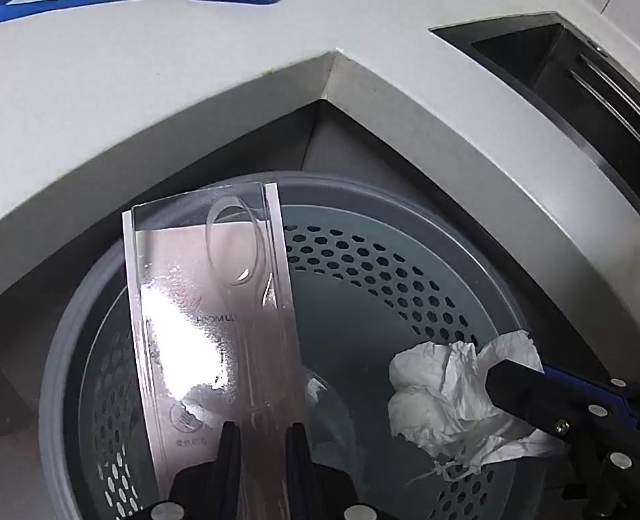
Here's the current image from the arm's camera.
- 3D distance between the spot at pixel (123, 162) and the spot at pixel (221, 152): 0.07 m
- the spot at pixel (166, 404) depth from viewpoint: 0.12 m
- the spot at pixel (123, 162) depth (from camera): 0.15 m
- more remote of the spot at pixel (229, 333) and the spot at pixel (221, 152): the spot at pixel (221, 152)
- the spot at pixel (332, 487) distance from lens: 0.08 m
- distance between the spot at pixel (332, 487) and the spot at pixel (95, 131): 0.15 m
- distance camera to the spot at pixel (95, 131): 0.14 m
